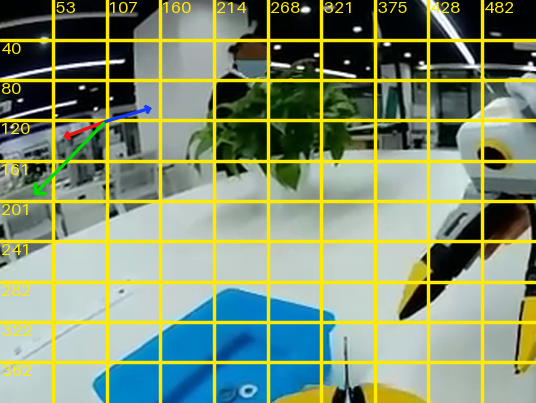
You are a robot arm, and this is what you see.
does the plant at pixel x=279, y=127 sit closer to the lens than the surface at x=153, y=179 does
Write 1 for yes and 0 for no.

1

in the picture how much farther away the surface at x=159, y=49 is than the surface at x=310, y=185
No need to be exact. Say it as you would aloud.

two hundred twenty-two centimetres

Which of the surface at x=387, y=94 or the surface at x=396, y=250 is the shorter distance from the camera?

the surface at x=396, y=250

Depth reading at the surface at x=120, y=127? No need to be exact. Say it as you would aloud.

five hundred fifty-four centimetres

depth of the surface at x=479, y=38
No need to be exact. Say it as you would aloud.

four hundred fifteen centimetres

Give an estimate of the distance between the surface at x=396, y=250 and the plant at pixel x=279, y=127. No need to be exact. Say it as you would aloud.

thirty-two centimetres

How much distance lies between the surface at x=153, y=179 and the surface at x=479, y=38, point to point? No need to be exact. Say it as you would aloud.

five hundred thirty-three centimetres

